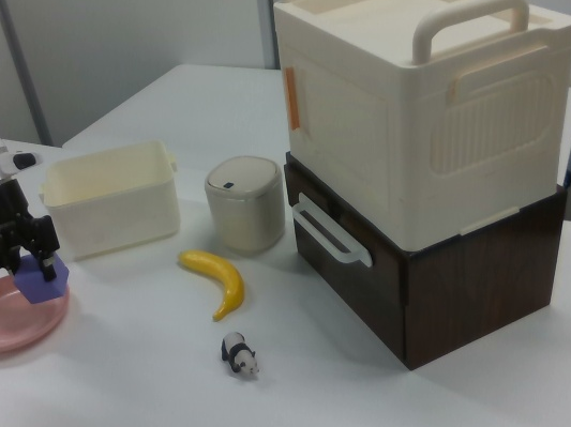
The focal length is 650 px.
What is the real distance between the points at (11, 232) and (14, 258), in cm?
7.0
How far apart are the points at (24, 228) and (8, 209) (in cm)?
4.0
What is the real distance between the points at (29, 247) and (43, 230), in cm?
4.0
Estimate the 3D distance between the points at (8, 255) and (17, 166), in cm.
15.0
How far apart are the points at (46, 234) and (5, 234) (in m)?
0.07
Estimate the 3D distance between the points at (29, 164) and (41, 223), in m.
0.10
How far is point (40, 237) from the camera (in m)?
1.03
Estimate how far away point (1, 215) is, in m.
1.01
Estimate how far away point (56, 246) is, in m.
1.05
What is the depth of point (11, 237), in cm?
104.9
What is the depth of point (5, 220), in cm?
104.2
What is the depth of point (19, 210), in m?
1.03
